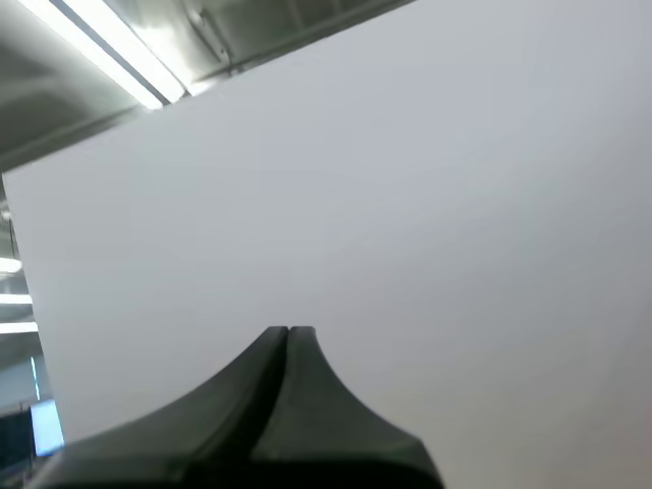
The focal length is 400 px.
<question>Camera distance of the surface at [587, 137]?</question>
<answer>476 mm.</answer>
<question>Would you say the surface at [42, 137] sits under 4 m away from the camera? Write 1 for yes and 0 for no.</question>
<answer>1</answer>
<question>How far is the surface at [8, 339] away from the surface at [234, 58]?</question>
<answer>2945 mm.</answer>
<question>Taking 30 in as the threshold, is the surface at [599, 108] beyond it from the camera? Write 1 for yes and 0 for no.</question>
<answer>0</answer>
